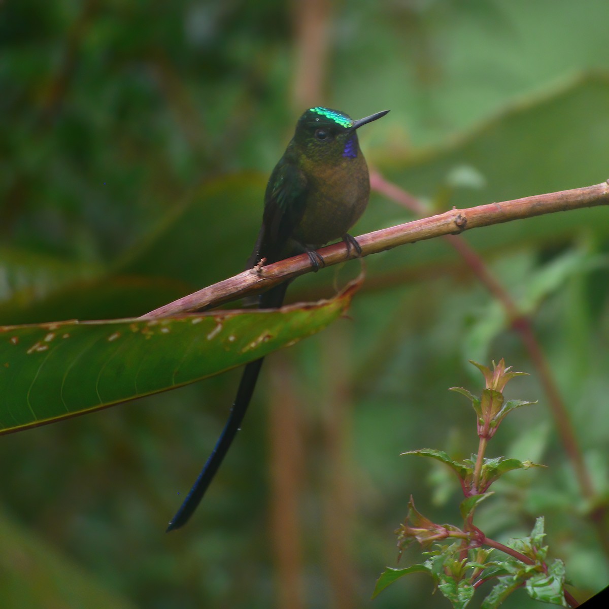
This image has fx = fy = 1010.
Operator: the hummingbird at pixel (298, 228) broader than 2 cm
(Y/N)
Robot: Y
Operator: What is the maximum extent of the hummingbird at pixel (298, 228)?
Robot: 17.8 cm
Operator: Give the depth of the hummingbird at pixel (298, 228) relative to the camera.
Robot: 39.8 cm
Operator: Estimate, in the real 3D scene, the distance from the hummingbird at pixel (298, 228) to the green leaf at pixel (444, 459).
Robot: 10.9 cm
